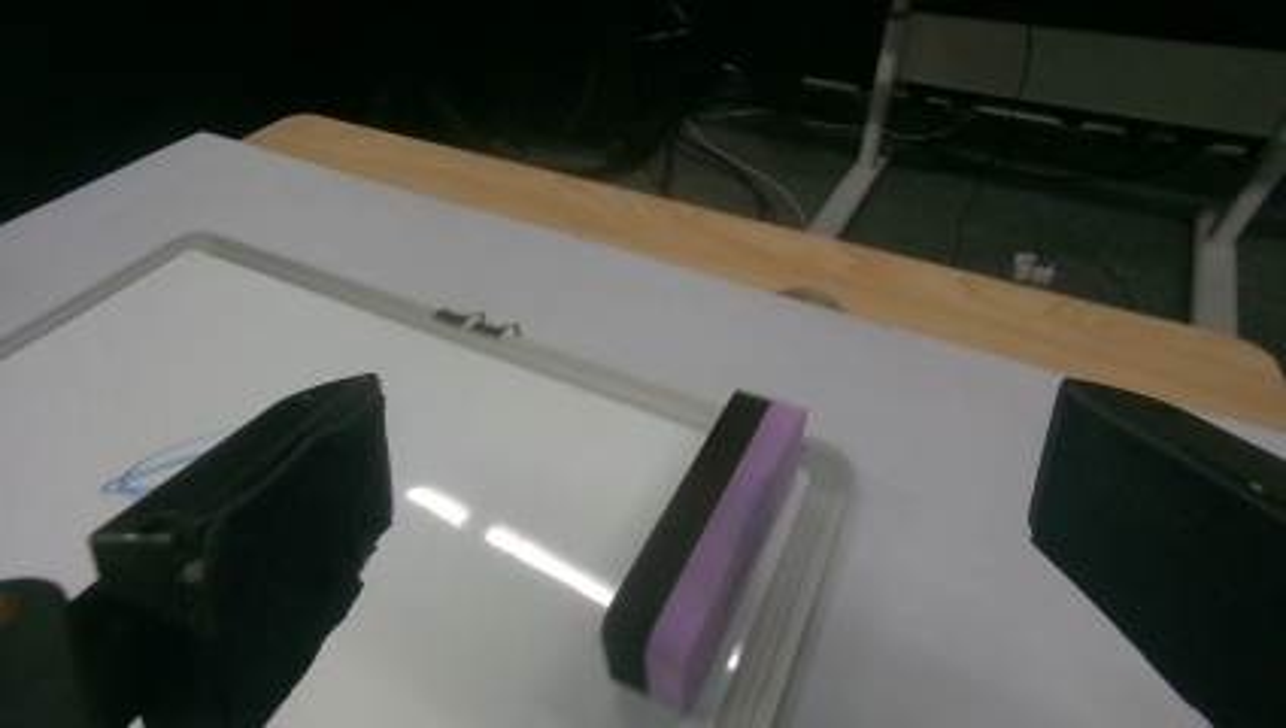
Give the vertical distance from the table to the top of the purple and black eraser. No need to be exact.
6 centimetres
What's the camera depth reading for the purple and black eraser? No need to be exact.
19 centimetres
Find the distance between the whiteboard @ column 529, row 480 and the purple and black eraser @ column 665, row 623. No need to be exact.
12 centimetres
